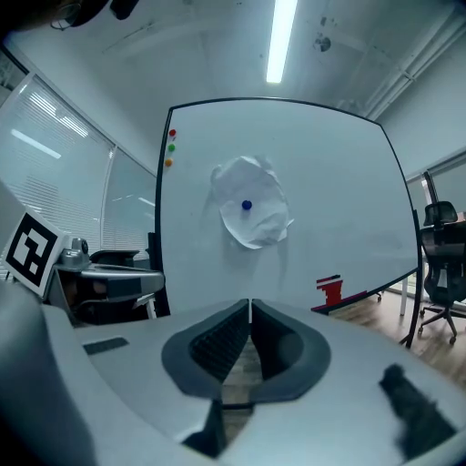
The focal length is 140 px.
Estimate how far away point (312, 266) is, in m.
0.408
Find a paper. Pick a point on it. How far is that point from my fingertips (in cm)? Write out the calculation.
Where the fingertips would meet: at (241, 296), depth ≈ 10.7 cm
Paper: at (246, 178), depth ≈ 41.7 cm
Forward = object depth − fingertip depth = 41.7 − 10.7 = 31.0 cm
Right of the fingertips ≈ -0.4 cm
Down from the fingertips ≈ -22.3 cm
Straight-line distance = √(forward² + right² + down²) = √(31.0² + (-0.4)² + (-22.3)²) = 38.2 cm
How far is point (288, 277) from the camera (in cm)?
40.1
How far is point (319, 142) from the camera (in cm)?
46.0
